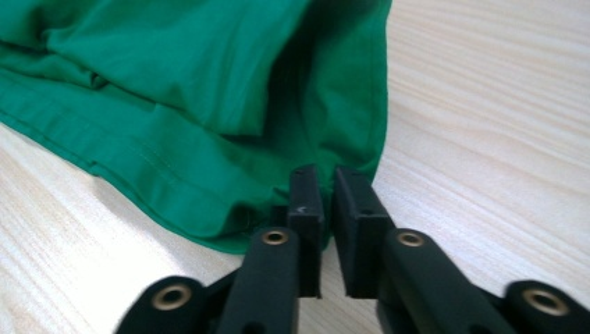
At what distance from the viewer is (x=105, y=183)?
152 millimetres

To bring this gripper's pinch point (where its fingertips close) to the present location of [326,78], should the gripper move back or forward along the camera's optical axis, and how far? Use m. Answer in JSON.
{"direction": "forward", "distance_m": 0.019}

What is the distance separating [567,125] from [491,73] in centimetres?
4.8

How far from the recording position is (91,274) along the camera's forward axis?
5.23 inches

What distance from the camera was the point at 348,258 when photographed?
7.6 cm

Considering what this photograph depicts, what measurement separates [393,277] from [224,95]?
118mm

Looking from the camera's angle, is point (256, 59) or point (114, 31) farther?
point (114, 31)

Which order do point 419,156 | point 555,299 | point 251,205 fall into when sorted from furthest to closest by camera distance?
1. point 419,156
2. point 251,205
3. point 555,299

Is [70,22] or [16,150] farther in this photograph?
[70,22]

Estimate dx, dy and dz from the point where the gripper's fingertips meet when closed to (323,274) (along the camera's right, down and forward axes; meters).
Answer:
(0.002, 0.034, 0.002)

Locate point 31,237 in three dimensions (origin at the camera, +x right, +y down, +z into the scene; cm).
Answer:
(-12.5, 3.3, 14.3)

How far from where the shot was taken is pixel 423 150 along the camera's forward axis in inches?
6.09

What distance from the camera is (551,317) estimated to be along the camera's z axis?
0.160 feet

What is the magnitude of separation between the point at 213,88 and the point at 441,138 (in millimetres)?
121

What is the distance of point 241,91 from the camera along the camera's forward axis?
0.459 ft

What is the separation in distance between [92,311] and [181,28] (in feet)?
0.499

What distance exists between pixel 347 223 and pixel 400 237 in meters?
0.014

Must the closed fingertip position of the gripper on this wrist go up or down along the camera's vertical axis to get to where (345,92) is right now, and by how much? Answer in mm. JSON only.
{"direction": "up", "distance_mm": 38}

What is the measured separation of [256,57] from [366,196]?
0.286ft

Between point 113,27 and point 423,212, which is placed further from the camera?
point 113,27

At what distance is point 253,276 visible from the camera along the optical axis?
58 mm

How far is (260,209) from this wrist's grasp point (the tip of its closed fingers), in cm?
2.8

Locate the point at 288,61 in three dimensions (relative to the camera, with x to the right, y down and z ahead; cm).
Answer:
(-0.3, -5.4, 15.5)

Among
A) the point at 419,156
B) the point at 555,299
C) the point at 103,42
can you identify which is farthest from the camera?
the point at 103,42

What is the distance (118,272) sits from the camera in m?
0.133

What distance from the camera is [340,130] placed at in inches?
5.14

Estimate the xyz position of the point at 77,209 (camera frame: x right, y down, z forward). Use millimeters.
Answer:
(-107, 21, 148)
